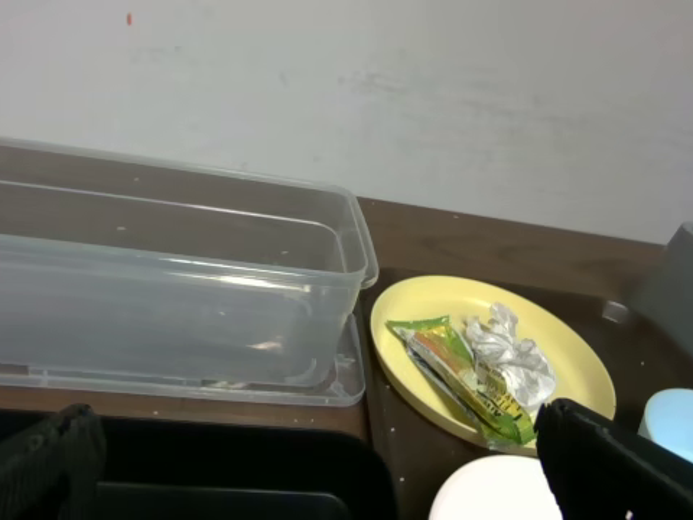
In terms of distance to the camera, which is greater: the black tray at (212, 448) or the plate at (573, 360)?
The plate.
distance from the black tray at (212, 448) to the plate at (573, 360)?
About 29.1 centimetres.
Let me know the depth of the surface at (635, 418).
About 36.3 centimetres.
